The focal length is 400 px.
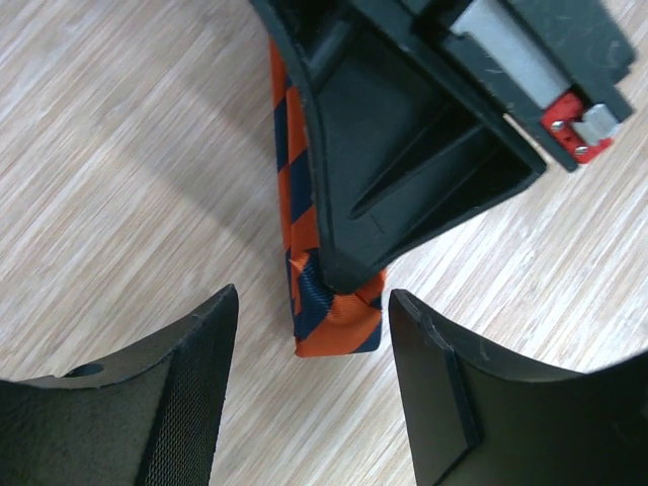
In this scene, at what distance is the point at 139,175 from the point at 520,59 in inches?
5.89

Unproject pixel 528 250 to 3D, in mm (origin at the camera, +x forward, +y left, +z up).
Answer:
(193, -99, -3)

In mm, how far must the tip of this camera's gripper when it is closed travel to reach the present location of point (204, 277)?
54

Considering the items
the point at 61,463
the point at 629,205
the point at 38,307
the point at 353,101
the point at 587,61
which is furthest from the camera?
the point at 629,205

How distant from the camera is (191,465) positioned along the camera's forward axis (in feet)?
0.30

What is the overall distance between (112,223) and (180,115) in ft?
0.18

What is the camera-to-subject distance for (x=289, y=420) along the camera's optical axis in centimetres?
17.6

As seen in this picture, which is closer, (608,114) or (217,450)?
(608,114)

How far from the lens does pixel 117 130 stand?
16.8 cm

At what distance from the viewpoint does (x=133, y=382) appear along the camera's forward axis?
2.50 inches

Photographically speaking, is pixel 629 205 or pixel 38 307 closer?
pixel 38 307

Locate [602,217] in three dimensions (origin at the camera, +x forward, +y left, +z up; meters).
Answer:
(0.199, -0.140, 0.014)

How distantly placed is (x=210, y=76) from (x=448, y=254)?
135mm

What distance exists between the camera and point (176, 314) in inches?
6.71

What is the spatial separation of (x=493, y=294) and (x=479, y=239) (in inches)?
1.07

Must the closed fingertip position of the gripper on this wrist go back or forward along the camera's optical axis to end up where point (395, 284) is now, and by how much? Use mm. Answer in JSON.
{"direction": "forward", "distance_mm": 34}

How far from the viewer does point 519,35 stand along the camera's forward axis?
7.4 cm

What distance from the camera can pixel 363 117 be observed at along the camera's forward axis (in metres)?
0.10

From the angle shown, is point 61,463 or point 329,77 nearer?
point 61,463

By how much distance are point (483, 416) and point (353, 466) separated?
5.29 inches

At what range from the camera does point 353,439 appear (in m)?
0.18

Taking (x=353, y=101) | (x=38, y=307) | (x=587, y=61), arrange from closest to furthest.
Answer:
(x=587, y=61)
(x=353, y=101)
(x=38, y=307)

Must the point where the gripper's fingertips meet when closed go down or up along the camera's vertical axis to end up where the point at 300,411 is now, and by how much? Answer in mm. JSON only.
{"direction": "down", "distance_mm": 56}

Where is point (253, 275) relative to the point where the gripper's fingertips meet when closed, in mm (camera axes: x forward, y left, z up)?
(26, 28, 5)

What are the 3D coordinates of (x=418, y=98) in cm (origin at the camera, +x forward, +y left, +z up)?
(9.8, -2.3, 3.6)

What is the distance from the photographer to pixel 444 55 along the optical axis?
0.08 m

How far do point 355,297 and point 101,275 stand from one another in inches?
4.23
